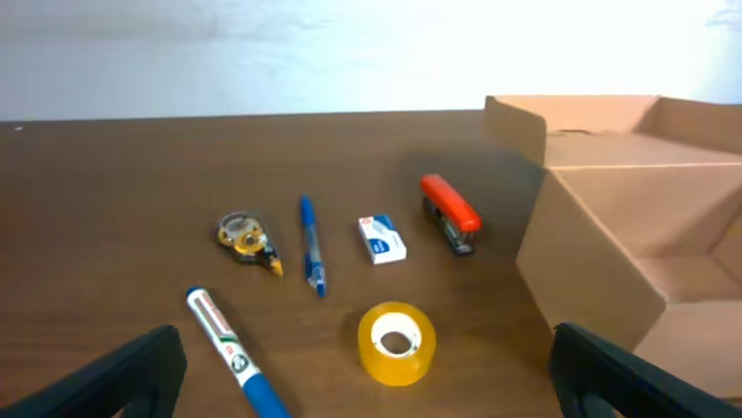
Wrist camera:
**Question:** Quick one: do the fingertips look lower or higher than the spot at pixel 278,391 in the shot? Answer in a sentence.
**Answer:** The fingertips are higher in the shot.

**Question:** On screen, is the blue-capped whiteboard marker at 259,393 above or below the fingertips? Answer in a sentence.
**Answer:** In the photo, the blue-capped whiteboard marker at 259,393 is below the fingertips.

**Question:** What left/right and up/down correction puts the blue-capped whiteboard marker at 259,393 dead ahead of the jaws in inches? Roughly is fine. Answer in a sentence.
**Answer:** That's 3 inches left and 5 inches down.

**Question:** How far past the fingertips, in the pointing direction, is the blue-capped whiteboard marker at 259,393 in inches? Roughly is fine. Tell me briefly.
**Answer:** About 3 inches.

